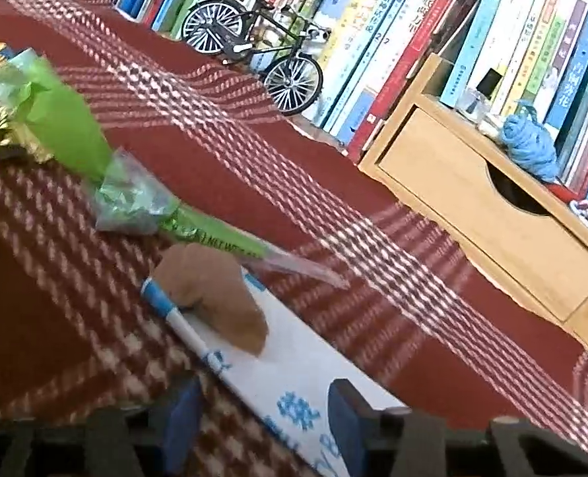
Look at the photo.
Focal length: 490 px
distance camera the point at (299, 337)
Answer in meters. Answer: Maybe 0.206 m.
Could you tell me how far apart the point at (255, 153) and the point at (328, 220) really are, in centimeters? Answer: Looks like 7.3 cm.
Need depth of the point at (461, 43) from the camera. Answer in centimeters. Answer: 42.8 cm or so.
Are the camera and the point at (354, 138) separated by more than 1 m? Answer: No.
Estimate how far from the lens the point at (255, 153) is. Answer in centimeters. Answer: Roughly 34.4 cm from the viewpoint.
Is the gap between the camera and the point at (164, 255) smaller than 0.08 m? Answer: No.
